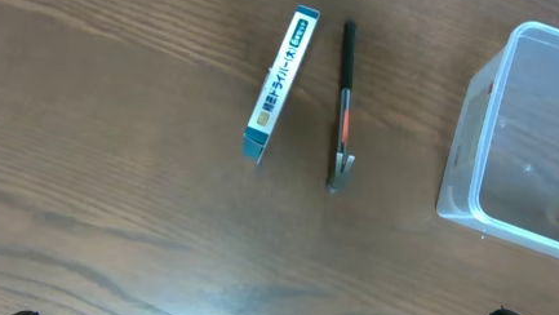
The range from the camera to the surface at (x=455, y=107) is 46 cm.
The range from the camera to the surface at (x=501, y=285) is 42 cm.
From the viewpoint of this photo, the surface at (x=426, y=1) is 48 cm away.
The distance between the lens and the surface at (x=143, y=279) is 40 cm.
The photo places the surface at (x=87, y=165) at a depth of 42 cm.
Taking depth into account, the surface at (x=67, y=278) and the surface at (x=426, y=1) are 48 cm apart.
